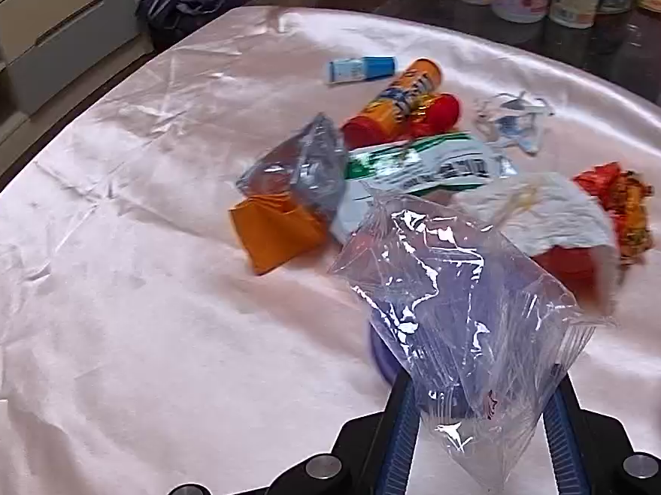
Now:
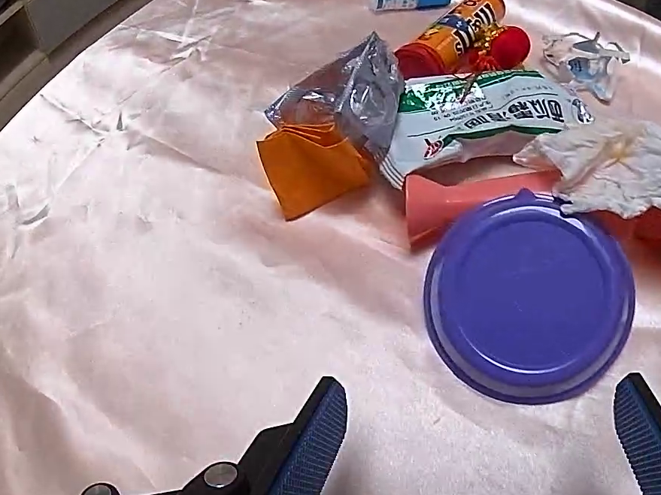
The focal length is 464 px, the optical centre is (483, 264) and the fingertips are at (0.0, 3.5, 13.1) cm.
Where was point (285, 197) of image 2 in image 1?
[255, 256]
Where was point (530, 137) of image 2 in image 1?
[453, 194]
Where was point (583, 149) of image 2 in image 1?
[492, 202]
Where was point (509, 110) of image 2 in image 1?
[439, 171]
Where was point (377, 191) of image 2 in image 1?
[329, 248]
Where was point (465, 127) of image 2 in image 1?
[402, 188]
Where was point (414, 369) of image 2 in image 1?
[365, 394]
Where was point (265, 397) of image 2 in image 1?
[245, 422]
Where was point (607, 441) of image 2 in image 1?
[537, 446]
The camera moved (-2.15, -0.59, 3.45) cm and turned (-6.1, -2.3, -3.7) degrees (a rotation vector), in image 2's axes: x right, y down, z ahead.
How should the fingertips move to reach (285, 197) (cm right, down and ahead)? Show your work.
Same point in image 1: (255, 256)
Lens distortion: too large to triangulate
Depth by eye ≈ 18.2 cm
Right of the camera ≈ -8.4 cm
Down from the camera ≈ -2.8 cm
Offset = (right, down, depth) - fingertips = (-8.4, -2.8, 18.2) - (0.0, 3.5, 13.1) = (-8.4, -6.3, 5.1) cm
Is that point where the fingertips would close? no
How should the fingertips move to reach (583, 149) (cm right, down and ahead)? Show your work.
Same point in image 1: (492, 202)
Lens distortion: small
Without the rotation = (492, 202) rotated by (6.1, 2.3, 3.7) degrees = (517, 152)
Disparity in x = 517 - 583 = -66 px
Pixels from centre = 517 - 483 = 34 px
Depth = (focal length · move right - pixels from centre · move ahead) / disparity = (464 · (-2.15) - 34 · 3.45) / (-66) = (-997.6 - 117.3) / (-66) = -1114.9 / (-66) = 16.9 cm
Right of the camera ≈ 3.8 cm
Down from the camera ≈ -4.4 cm
Offset = (right, down, depth) - fingertips = (3.8, -4.4, 16.9) - (0.0, 3.5, 13.1) = (3.8, -7.9, 3.8) cm
Is that point where the fingertips would close? no
